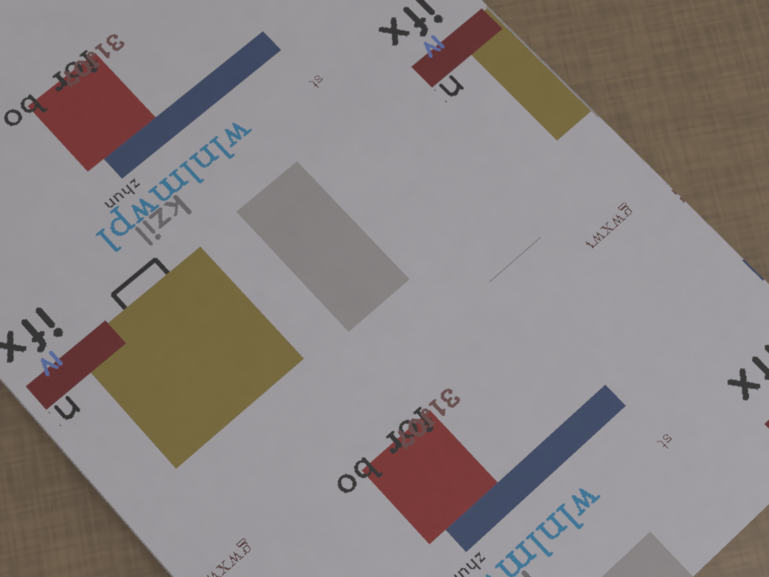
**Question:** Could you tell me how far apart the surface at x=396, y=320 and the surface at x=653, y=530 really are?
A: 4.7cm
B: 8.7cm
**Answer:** B

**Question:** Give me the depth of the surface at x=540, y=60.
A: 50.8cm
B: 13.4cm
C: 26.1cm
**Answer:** A

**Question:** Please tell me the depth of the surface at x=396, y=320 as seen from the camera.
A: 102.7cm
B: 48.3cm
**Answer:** B

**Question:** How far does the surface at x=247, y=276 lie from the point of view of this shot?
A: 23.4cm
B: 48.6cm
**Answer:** B

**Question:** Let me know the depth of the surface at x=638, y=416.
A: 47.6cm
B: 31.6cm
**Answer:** A

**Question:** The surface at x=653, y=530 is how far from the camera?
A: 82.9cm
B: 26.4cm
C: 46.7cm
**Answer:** C

